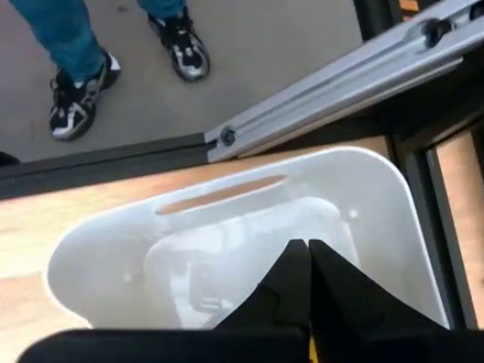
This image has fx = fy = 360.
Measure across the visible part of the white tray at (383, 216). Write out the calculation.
Actual span ≈ 12.8 cm
Edges: (62, 239), (422, 236)
Span in the image = √((422 - 62)² + (239 - 236)²) = 360 px
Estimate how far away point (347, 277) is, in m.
0.078
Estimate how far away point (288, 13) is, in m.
1.067
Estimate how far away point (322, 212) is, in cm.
20.2
